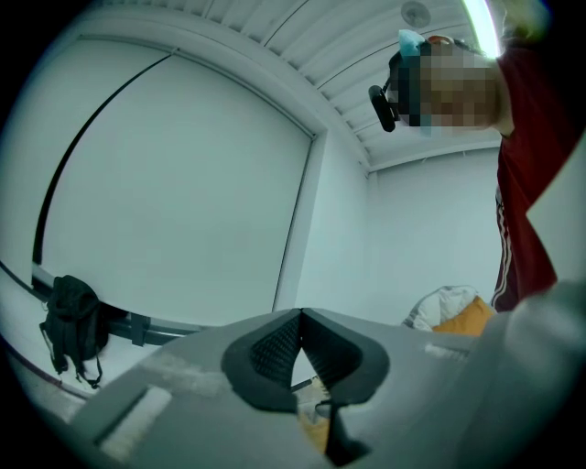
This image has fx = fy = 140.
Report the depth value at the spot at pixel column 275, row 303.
100.1 centimetres.
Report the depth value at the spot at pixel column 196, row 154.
68.1 centimetres.
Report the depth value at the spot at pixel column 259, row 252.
94.9 centimetres.
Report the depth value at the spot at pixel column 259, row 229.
95.7 centimetres.
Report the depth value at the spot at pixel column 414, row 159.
133.0 centimetres.
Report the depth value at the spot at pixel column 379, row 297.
135.5 centimetres.
